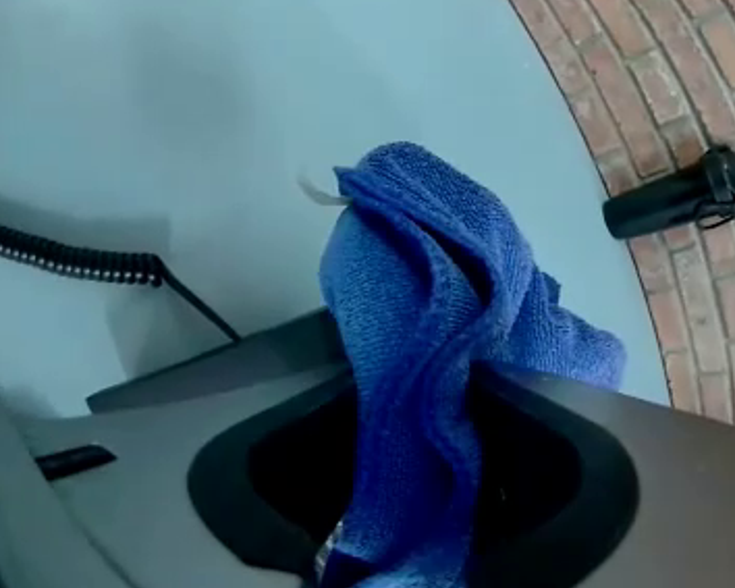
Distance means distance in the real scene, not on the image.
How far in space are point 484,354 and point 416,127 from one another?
0.21 meters

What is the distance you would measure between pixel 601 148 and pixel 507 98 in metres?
0.22

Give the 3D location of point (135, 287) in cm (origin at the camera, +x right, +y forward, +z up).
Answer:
(-11.2, 14.2, -0.3)

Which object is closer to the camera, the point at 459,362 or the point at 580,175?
the point at 459,362

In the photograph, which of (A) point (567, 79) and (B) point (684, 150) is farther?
(A) point (567, 79)

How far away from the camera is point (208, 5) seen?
0.16 metres

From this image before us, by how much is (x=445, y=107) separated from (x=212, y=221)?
0.741ft

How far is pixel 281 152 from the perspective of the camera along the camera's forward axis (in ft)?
0.60

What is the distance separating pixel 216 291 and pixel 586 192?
0.46 metres

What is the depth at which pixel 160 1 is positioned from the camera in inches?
5.55

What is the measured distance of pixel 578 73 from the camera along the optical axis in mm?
345

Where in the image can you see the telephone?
(223, 370)

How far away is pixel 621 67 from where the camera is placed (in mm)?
288

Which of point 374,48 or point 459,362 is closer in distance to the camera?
point 459,362

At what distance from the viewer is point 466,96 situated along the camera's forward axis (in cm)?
26.7

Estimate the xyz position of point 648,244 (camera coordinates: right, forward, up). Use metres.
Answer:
(0.443, 0.380, 0.052)

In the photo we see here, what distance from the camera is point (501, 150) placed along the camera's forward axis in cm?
28.3

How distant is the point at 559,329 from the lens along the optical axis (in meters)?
0.10
